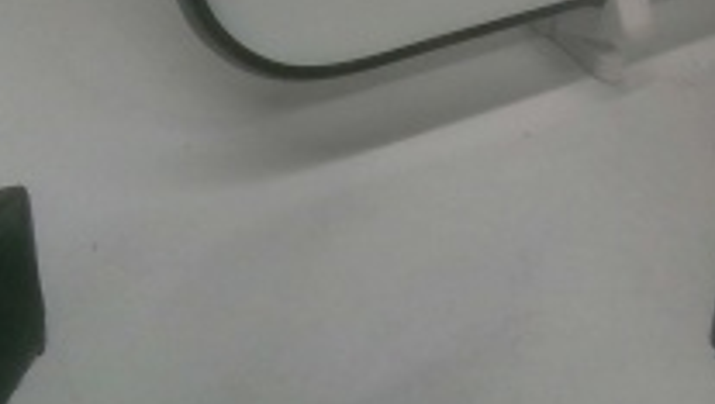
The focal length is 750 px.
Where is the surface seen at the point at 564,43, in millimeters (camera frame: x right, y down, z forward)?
(66, -51, 245)

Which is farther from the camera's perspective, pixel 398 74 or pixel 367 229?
pixel 398 74

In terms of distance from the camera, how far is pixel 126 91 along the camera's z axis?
8.31 inches

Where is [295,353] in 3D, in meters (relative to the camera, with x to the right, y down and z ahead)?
(-0.014, 0.033, 0.166)

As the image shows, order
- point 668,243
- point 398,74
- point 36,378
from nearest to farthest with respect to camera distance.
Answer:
1. point 36,378
2. point 668,243
3. point 398,74

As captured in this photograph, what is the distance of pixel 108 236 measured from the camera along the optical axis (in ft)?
0.587

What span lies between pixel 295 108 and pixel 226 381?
8.6cm

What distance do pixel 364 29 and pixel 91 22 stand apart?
0.099 m

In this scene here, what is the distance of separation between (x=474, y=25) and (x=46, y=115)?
4.68 inches

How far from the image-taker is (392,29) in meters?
0.186

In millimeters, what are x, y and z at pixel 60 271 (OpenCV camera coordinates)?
(-70, 16, 171)

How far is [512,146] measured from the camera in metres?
0.216

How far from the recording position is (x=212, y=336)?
6.54 inches

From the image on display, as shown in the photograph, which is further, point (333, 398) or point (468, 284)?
point (468, 284)

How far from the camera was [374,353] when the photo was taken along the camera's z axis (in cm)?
16.9

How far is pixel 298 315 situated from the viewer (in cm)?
17.2

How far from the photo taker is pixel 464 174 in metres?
0.207

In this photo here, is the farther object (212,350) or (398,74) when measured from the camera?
(398,74)

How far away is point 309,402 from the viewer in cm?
16.0

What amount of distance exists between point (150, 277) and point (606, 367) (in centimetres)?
10.6

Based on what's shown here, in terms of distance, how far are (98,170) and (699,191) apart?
0.537 feet

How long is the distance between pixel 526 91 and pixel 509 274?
2.74 inches

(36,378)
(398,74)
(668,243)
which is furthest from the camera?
(398,74)
